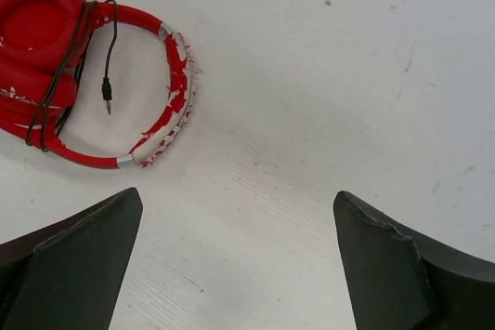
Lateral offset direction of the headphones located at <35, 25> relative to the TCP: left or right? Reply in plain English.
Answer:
For alignment with the headphones located at <35, 25>, the direction of travel is left.
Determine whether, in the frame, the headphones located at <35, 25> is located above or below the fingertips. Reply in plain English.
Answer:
The headphones located at <35, 25> appears above the fingertips in the frame.
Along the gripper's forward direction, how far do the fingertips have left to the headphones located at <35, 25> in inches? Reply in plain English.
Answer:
The remaining forward travel before the fingers are even with the headphones located at <35, 25> is 8.0 inches.
